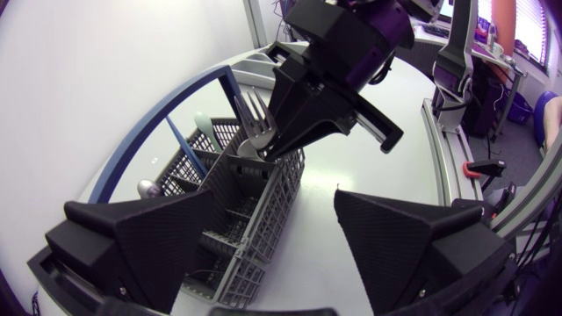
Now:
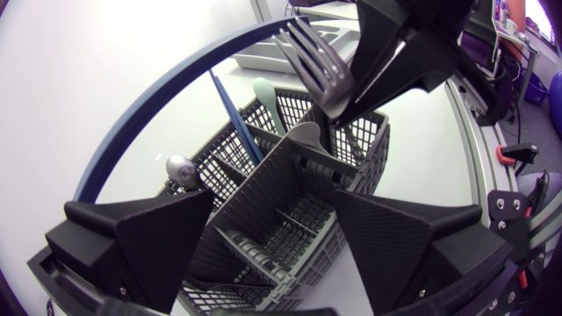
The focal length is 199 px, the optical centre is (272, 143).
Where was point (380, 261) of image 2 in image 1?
on the gripper
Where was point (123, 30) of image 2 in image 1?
[125, 33]
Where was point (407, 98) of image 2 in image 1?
hidden
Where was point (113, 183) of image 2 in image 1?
hidden
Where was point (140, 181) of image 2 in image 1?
[136, 182]
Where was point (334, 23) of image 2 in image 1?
hidden
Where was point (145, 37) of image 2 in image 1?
[145, 42]
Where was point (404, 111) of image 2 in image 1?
hidden
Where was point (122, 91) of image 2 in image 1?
[119, 94]
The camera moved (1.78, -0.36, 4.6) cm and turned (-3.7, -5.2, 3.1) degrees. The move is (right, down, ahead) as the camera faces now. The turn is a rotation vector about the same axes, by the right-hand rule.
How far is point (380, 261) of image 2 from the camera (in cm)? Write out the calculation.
Same point in image 1: it moves with the camera, so can't triangulate
Depth ≈ 5.6 cm
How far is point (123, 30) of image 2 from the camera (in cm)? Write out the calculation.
Same point in image 1: (125, 33)
Lens distortion: too large to triangulate
Depth ≈ 46.8 cm
